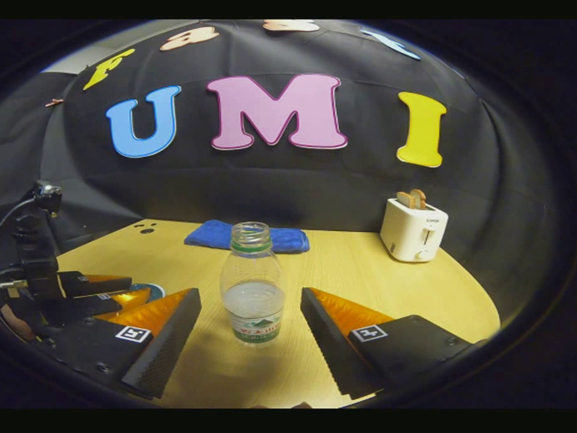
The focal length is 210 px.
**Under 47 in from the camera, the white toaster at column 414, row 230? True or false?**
True.

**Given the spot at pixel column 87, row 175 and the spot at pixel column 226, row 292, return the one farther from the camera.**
The spot at pixel column 87, row 175.

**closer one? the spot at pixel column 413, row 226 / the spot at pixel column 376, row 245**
The spot at pixel column 413, row 226.

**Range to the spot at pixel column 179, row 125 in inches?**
23.7 in.

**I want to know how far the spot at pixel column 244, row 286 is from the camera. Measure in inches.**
7.0 in.

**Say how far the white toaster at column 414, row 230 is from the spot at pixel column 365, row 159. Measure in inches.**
11.5 in.

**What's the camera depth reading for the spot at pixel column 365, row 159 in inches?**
24.6 in.

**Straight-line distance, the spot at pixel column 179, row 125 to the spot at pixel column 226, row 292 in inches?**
27.2 in.

